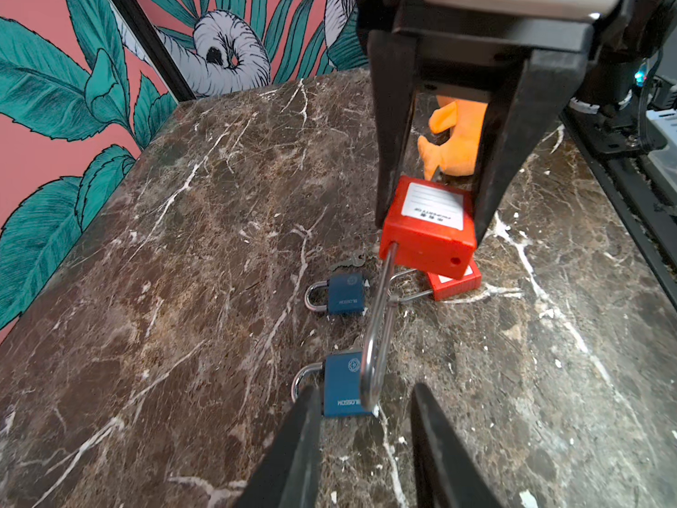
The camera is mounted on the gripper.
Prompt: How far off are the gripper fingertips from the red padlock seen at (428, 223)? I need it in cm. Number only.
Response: 7.0

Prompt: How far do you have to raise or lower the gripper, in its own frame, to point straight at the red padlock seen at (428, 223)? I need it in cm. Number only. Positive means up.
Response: 2.9

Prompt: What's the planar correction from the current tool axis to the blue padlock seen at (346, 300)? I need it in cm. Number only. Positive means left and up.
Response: [1.3, -10.8]

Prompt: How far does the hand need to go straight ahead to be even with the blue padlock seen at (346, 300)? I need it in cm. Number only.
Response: 17.5

